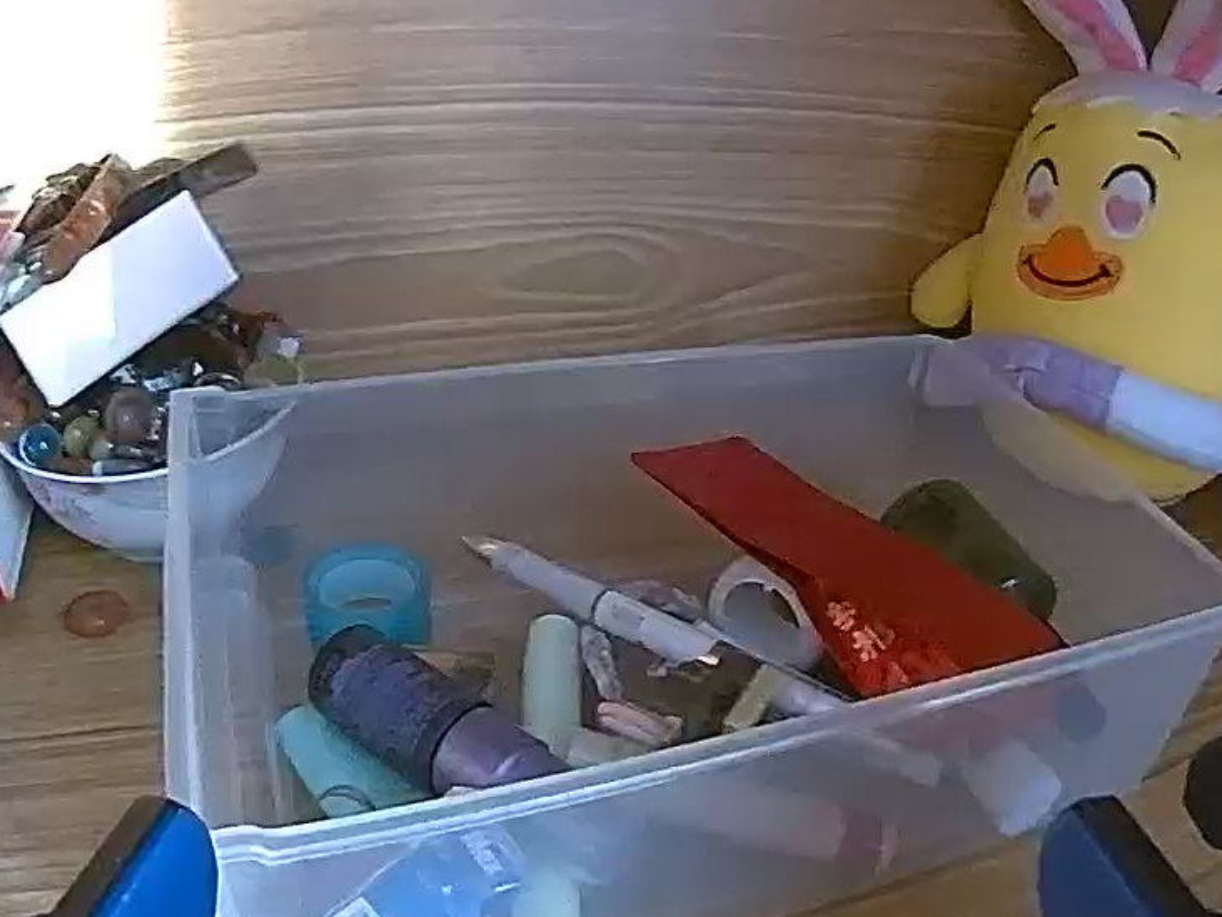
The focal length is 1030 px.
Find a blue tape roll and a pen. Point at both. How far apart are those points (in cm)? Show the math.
Blue tape roll: pixel (368, 595), depth: about 29.0 cm
Pen: pixel (631, 612), depth: about 28.4 cm
Gap in the image plane: about 7.6 cm
Depth gap = 29.0 - 28.4 = 0.6 cm
Straight-line distance = sqrt(gap in the image plane^2 + depth gap^2) = sqrt(7.6^2 + 0.6^2) = 7.6 cm
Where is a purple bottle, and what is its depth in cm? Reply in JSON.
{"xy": [414, 720], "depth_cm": 22.7}
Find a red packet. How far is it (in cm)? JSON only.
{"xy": [848, 570], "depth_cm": 26.5}
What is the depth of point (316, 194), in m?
0.353
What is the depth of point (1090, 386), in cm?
33.4
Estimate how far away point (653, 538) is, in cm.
34.5
